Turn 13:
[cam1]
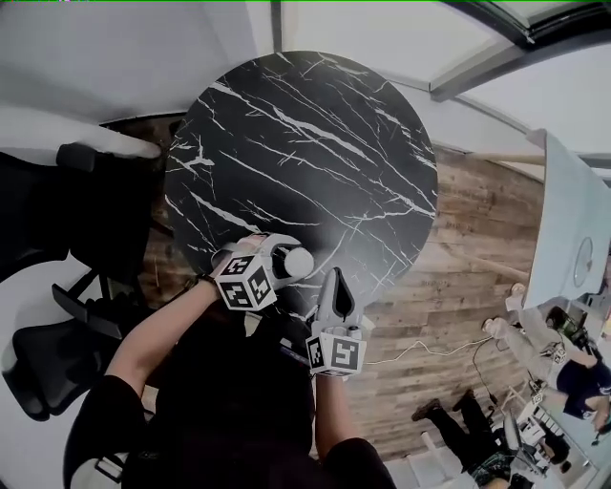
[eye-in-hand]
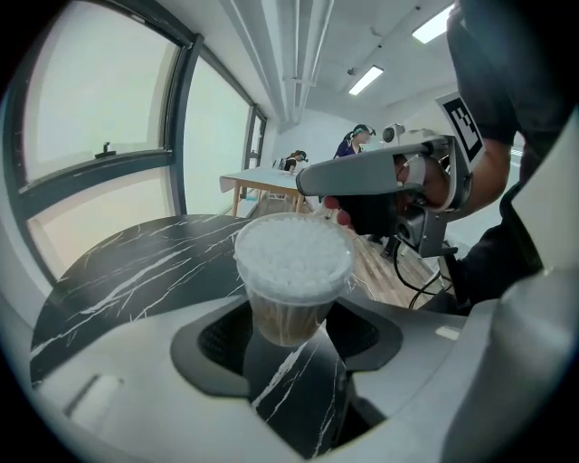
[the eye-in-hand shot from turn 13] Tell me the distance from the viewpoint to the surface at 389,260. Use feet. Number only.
5.9
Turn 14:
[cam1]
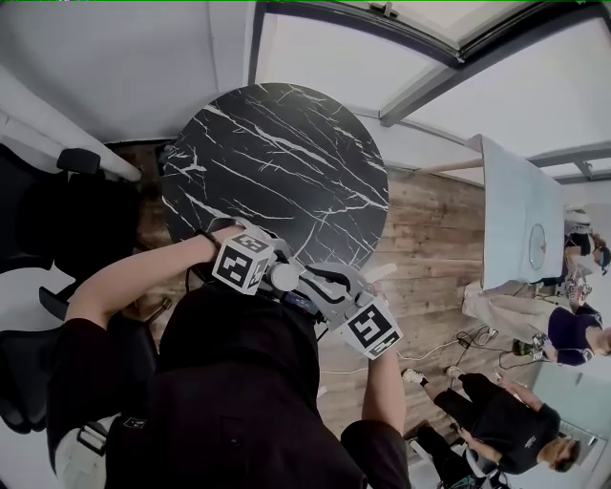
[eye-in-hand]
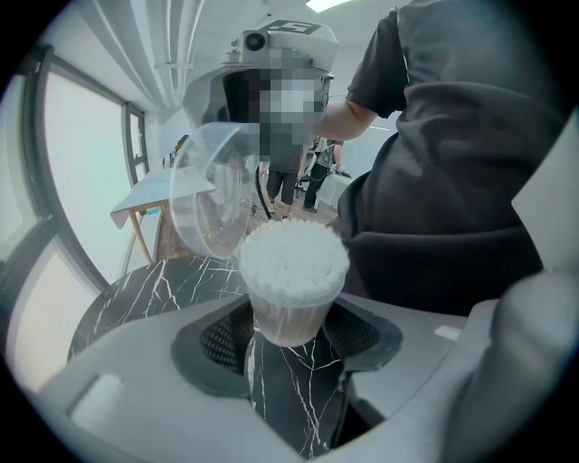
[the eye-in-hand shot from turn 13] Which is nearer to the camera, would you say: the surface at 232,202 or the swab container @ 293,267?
swab container @ 293,267
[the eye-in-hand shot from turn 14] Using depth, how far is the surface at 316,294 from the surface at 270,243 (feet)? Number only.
0.1
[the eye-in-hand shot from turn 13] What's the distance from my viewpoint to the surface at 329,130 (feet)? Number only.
10.8
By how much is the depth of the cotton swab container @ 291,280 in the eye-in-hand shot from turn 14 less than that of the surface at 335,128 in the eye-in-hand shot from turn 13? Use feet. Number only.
10.5
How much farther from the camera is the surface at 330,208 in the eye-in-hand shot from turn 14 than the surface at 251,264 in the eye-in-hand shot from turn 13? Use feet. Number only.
9.1
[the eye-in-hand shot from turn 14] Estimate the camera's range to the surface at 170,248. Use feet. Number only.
4.3
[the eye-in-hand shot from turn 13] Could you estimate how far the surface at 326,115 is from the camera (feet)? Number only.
10.3
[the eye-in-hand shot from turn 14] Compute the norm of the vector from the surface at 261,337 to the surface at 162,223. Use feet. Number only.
7.5
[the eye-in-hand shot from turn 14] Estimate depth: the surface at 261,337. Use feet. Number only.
0.9
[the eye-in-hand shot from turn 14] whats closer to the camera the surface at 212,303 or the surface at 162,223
surface at 212,303
